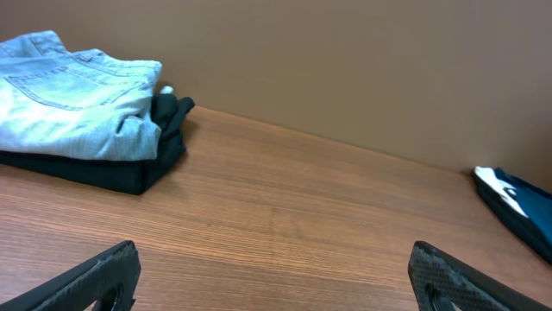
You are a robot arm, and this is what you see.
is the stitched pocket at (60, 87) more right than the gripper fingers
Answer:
No
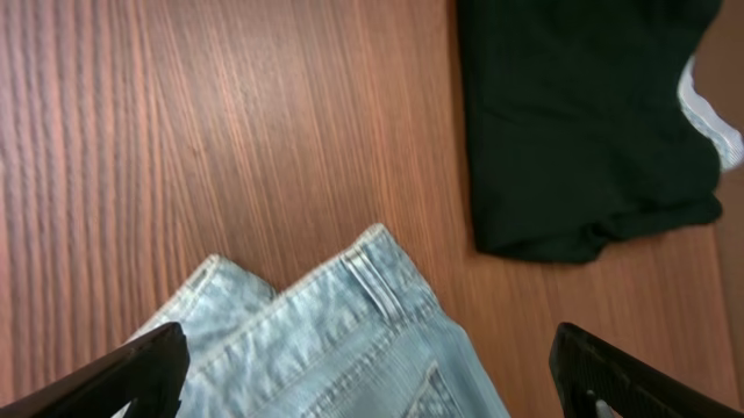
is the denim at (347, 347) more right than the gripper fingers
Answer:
No
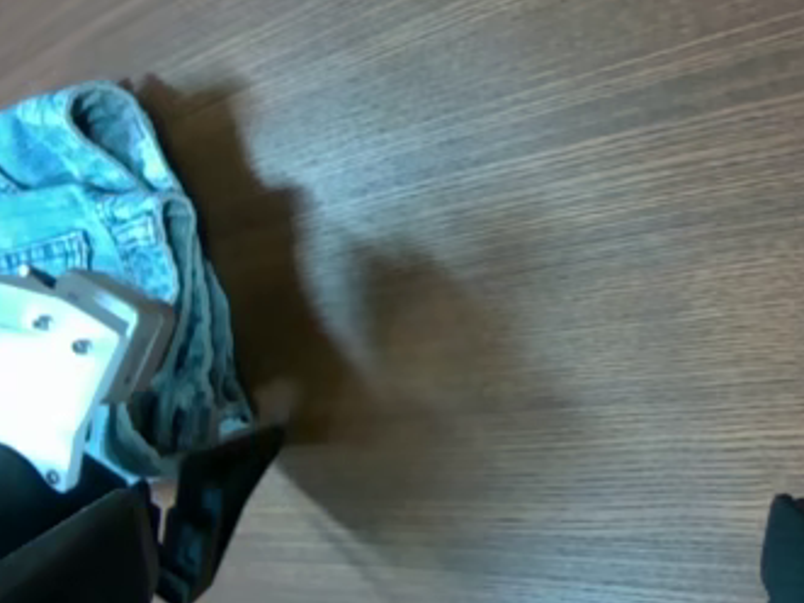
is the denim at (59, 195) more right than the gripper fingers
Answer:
No
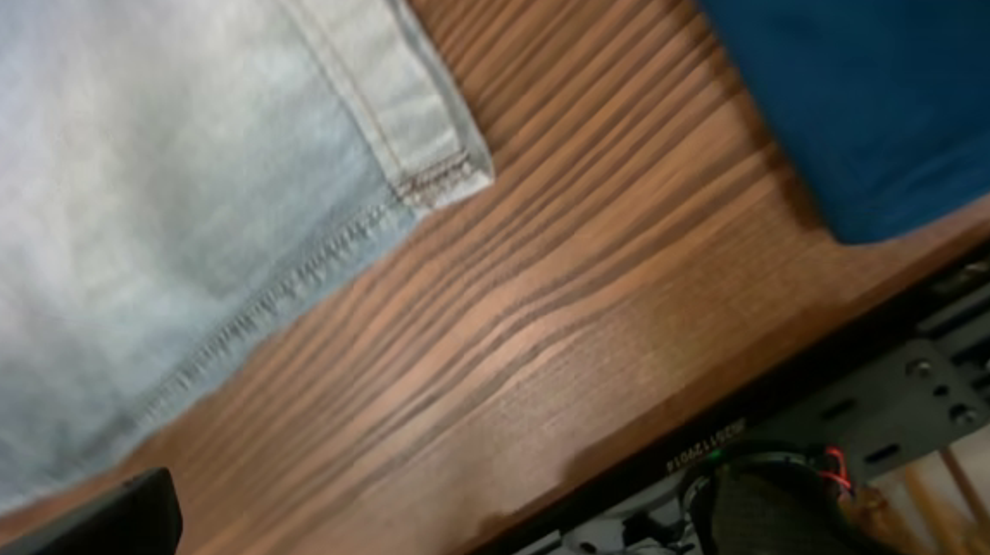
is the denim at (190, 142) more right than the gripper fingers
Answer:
No
